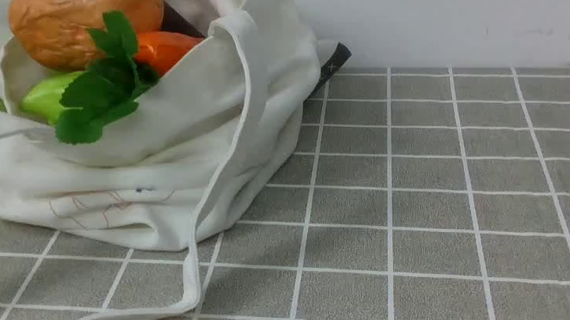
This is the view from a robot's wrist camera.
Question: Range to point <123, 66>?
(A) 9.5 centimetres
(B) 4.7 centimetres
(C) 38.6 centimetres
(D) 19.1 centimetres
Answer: C

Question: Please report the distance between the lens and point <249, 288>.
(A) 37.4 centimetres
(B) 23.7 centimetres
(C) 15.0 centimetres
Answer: A

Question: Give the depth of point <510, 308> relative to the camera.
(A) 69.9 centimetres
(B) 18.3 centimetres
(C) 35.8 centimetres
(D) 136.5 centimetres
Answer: C

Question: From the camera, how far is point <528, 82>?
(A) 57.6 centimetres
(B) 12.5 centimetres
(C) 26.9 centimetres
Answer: A

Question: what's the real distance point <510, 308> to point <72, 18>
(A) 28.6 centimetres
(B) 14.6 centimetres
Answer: A

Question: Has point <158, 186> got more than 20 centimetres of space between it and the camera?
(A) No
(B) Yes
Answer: B

